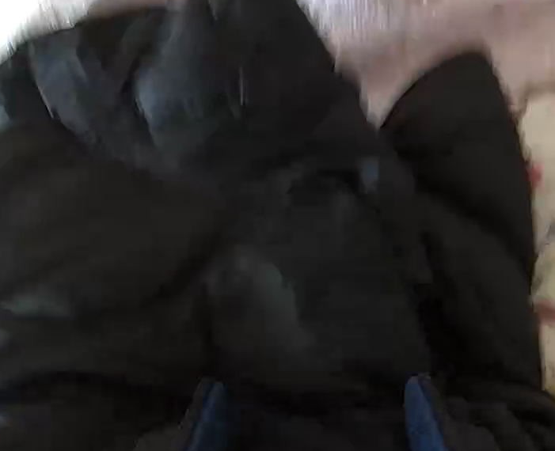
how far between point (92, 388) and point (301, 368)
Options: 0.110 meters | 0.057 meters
0.057 meters
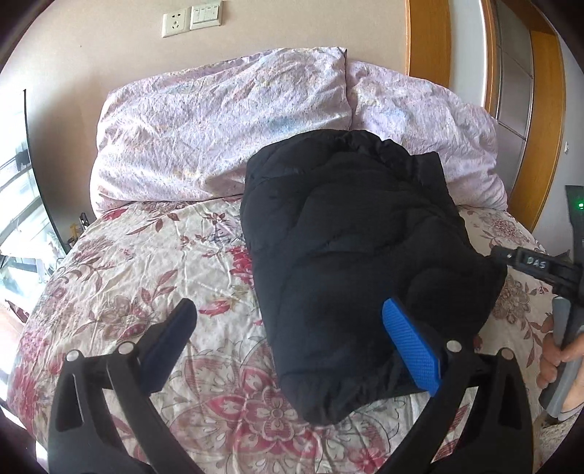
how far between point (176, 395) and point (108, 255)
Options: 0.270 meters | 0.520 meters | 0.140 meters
0.270 meters
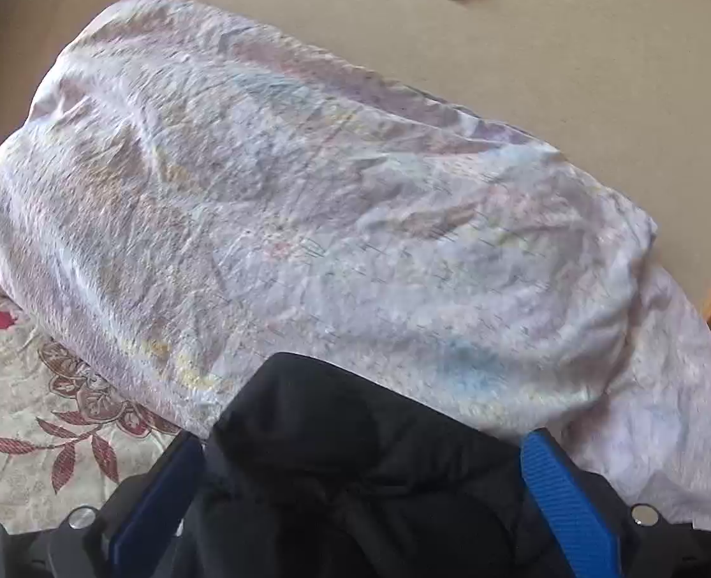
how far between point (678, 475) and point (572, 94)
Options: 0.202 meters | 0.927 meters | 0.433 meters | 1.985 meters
0.433 meters
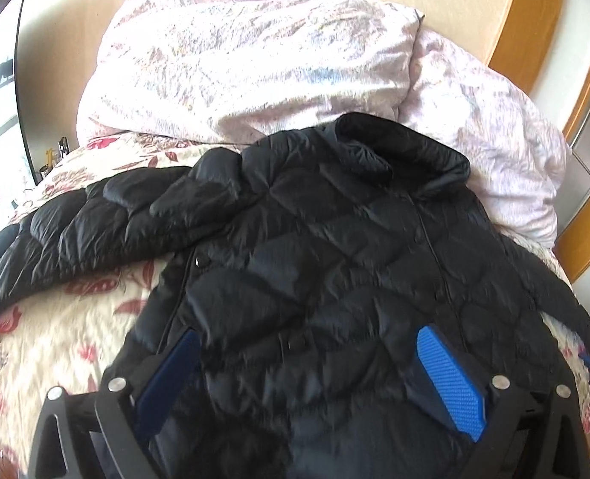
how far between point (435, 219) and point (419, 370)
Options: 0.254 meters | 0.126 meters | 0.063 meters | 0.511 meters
0.254 meters
